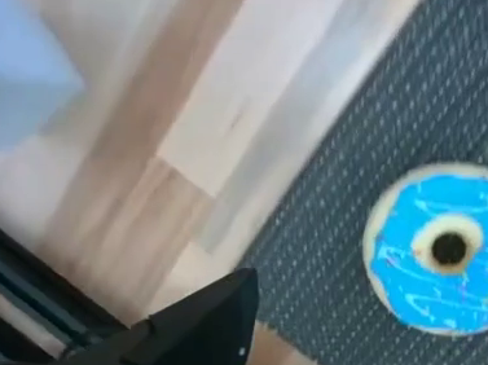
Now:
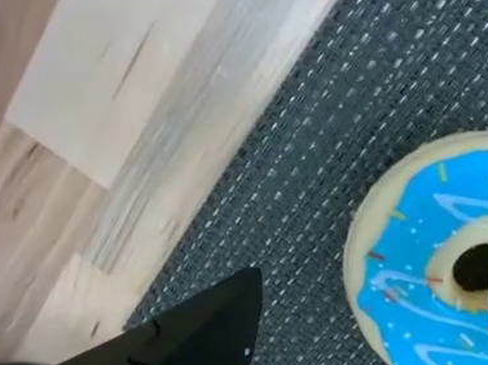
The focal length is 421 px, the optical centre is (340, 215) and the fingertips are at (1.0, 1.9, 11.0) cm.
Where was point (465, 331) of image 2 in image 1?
[436, 286]
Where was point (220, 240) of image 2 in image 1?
[284, 232]
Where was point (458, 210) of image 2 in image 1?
[429, 210]
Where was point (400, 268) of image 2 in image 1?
[396, 245]
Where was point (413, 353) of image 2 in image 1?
[404, 300]
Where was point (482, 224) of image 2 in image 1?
[445, 218]
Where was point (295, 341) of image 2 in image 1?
[331, 302]
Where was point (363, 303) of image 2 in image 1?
[373, 267]
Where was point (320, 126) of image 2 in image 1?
[350, 160]
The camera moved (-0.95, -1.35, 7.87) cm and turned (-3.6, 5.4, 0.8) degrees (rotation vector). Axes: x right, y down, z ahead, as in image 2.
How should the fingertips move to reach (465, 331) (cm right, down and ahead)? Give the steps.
Same point in image 1: (436, 286)
Lens distortion: small
Corrected for the turn = (436, 286) rotated by (3.6, -5.4, -0.8) degrees = (395, 257)
Parallax in y = 257 - 331 = -74 px
Pixels from centre = 257 - 215 = 42 px
Depth = (focal length * move down - pixels from centre * move ahead) / parallax = (421 * (-1.35) - 42 * 7.87) / (-74) = (-568.35 - 330.54) / (-74) = -898.89 / (-74) = 12.1 cm
Right of the camera = (x - centre x) * depth / focal length = (465 - 340) * 12.1 / 421 = 3.6 cm
Down from the camera = (y - centre y) * depth / focal length = (331 - 215) * 12.1 / 421 = 3.3 cm
From the fingertips = (right, down, depth) - fingertips = (3.6, 3.3, 12.1) - (1.0, 1.9, 11.0) = (2.6, 1.4, 1.1) cm
Is that point where the fingertips would close? maybe
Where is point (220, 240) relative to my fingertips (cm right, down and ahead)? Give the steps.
Same point in image 1: (284, 232)
Lens distortion: small
Corrected for the turn = (284, 232) rotated by (3.6, -5.4, -0.8) degrees = (243, 207)
Parallax in y = 207 - 240 = -33 px
Pixels from centre = 207 - 215 = -8 px
Depth = (focal length * move down - pixels from centre * move ahead) / parallax = (421 * (-1.35) - (-8) * 7.87) / (-33) = (-568.35 - (-62.96)) / (-33) = -505.39 / (-33) = 15.3 cm
Right of the camera = (x - centre x) * depth / focal length = (220 - 340) * 15.3 / 421 = -4.4 cm
Down from the camera = (y - centre y) * depth / focal length = (240 - 215) * 15.3 / 421 = 0.9 cm
From the fingertips = (right, down, depth) - fingertips = (-4.4, 0.9, 15.3) - (1.0, 1.9, 11.0) = (-5.4, -1.0, 4.3) cm
Is that point where the fingertips would close? no
